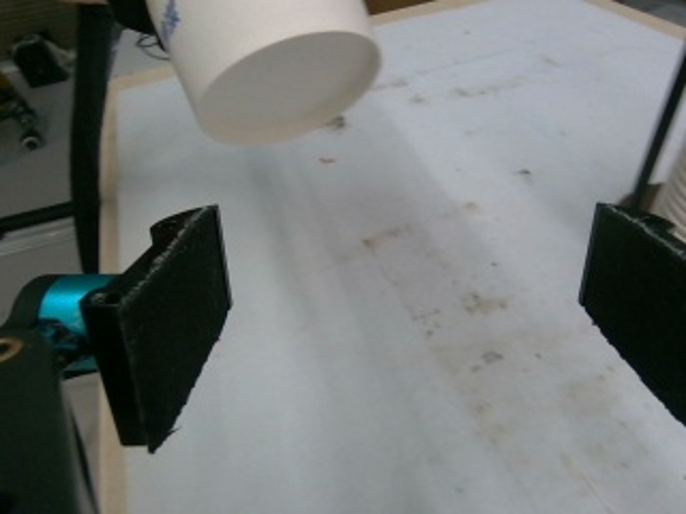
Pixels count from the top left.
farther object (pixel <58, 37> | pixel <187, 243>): pixel <58, 37>
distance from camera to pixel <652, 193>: 0.255 metres
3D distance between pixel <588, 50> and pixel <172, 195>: 0.386 metres
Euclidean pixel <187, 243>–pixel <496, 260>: 0.196 metres
